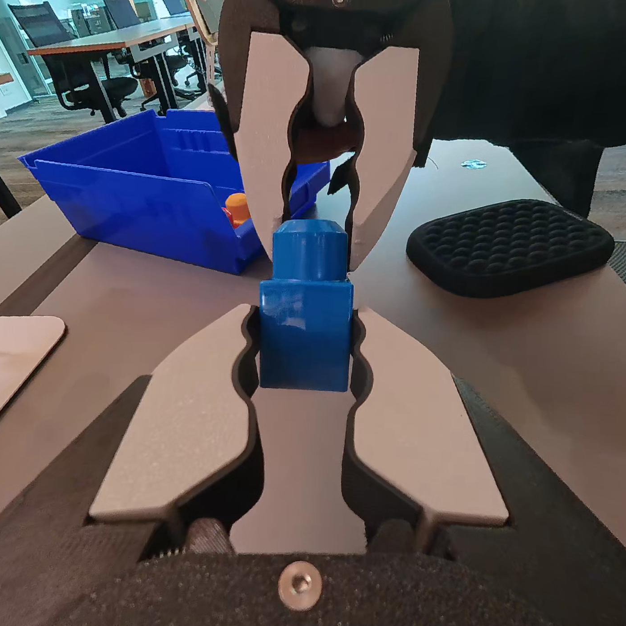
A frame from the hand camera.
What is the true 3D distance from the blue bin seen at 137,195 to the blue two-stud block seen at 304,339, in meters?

0.319m

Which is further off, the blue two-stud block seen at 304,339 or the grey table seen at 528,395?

The grey table

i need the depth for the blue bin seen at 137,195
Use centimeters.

36.2cm

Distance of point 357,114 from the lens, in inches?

6.2in

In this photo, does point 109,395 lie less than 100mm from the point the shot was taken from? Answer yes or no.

No

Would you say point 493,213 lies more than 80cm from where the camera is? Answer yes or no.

No

